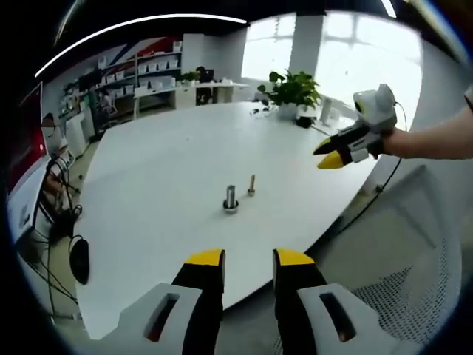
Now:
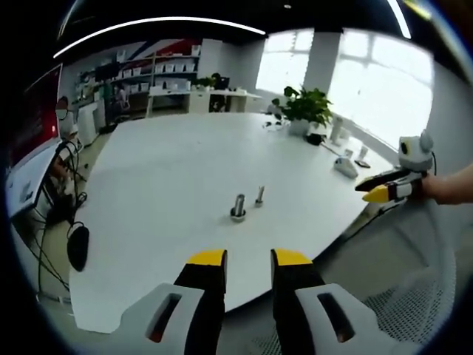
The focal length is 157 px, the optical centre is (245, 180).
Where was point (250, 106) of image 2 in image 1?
[237, 95]
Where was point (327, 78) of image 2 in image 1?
[312, 60]
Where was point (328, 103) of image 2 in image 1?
[315, 84]
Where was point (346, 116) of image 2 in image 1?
[335, 97]
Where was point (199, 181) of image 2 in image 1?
[189, 177]
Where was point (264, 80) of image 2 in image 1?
[249, 68]
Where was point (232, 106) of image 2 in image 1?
[219, 97]
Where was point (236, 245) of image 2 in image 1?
[232, 239]
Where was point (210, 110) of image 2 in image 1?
[197, 104]
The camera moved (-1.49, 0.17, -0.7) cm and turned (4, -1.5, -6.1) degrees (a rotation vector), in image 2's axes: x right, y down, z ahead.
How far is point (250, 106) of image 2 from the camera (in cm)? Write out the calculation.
Match in image 1: (237, 95)
Lens distortion: too large to triangulate
Depth by eye ≈ 345.8 cm
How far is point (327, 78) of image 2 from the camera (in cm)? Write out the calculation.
Match in image 1: (312, 60)
Lens distortion: too large to triangulate
Depth by eye ≈ 225.8 cm
